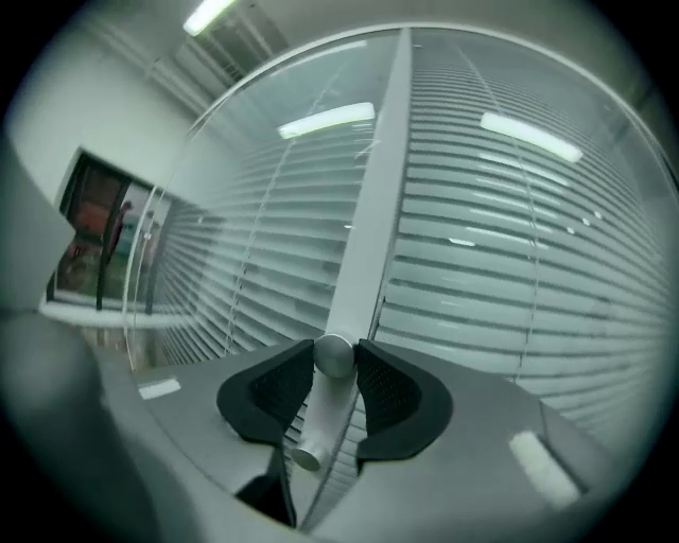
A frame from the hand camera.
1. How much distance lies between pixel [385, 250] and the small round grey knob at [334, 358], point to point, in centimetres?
8.8
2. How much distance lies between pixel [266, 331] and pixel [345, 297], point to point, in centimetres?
11.5
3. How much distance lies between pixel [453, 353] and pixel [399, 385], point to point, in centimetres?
7.6
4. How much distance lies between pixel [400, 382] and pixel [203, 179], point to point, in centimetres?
59.4
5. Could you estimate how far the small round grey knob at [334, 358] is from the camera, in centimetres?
10.8
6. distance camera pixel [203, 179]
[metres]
0.341
